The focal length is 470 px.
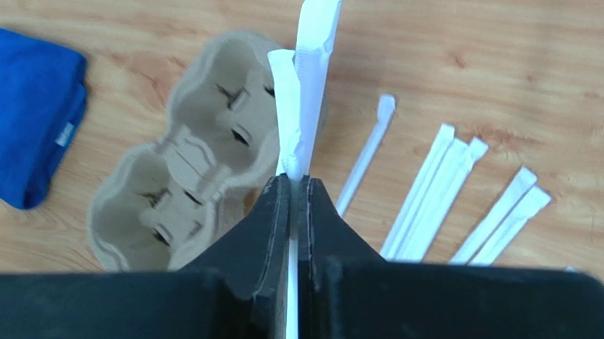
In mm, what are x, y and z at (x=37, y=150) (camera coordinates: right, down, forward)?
(-269, -20, 463)

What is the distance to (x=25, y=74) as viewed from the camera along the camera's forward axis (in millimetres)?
478

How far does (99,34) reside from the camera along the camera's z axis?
49.0 cm

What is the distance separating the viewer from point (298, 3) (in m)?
0.426

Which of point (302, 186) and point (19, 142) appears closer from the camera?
point (302, 186)

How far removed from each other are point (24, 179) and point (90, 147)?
0.229 ft

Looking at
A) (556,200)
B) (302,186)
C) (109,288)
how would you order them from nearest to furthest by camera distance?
(109,288)
(302,186)
(556,200)

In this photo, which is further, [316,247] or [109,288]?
[316,247]

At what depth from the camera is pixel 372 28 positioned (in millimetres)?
404

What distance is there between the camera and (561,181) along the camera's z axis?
1.163ft

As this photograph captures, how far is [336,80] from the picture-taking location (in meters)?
0.410

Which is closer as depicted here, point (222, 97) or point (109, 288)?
point (109, 288)

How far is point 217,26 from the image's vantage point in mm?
449

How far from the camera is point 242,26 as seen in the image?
44.1cm

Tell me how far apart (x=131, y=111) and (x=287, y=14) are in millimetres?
187

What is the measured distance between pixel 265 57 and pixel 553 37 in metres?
0.228

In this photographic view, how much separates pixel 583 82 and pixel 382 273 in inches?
15.34

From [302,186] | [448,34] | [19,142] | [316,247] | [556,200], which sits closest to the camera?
[316,247]

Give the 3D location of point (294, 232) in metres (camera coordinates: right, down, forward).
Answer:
(-0.002, 0.014, 0.103)

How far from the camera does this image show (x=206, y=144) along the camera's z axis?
0.347m

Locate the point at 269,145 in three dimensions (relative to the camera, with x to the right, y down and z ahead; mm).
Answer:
(-23, -17, 326)

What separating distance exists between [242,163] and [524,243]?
8.74 inches

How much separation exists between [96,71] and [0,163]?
0.443ft
